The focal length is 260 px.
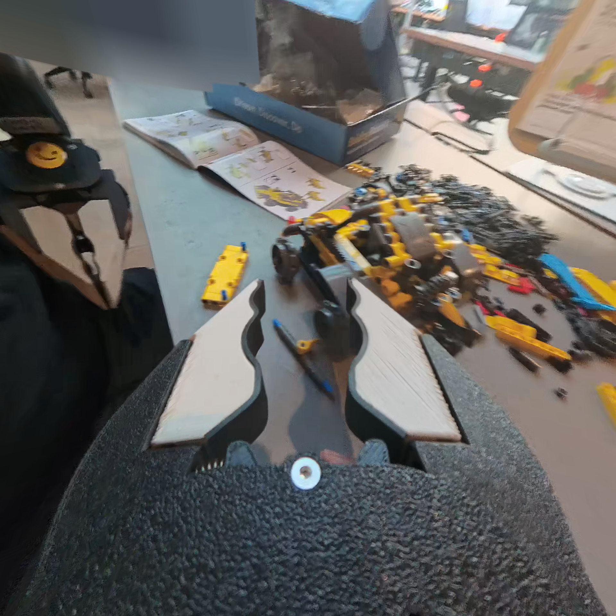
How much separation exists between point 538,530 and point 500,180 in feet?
1.863

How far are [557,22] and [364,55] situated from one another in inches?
110.95

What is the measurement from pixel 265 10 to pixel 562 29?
1.371 feet

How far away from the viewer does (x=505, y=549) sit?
0.042 m

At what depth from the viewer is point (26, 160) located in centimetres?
21.9

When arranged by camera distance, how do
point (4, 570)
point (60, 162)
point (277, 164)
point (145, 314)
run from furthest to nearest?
point (277, 164) → point (145, 314) → point (60, 162) → point (4, 570)

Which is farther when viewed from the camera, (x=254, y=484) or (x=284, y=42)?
(x=284, y=42)

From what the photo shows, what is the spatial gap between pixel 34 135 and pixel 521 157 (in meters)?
0.779

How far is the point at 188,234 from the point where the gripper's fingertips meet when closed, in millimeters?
186

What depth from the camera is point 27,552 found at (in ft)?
0.589

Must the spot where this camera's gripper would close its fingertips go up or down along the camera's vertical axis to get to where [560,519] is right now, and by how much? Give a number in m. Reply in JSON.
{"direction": "down", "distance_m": 0.054}

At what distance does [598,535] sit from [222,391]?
233 millimetres

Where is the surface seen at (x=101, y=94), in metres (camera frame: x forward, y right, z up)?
(2.412, -1.924, 1.993)

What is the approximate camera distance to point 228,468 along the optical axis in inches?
2.08

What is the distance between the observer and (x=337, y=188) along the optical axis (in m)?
0.367

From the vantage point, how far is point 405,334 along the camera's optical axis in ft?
0.312

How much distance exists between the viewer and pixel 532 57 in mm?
1394

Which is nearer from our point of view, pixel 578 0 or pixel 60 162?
pixel 60 162

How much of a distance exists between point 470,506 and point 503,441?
23 mm

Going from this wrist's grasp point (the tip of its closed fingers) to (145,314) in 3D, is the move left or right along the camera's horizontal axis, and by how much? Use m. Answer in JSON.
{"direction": "left", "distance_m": 0.208}

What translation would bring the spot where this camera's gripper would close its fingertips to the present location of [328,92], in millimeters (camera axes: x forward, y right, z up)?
(258, 33, 329)

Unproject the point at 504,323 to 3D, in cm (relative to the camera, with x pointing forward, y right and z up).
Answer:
(23.6, 17.9, -1.5)

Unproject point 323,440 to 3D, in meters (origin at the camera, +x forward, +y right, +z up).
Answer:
(0.164, 0.010, -0.084)

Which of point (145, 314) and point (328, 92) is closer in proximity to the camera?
point (145, 314)

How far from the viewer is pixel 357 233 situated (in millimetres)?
206

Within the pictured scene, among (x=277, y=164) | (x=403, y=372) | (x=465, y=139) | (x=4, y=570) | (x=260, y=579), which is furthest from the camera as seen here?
(x=465, y=139)

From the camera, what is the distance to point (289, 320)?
0.219 m
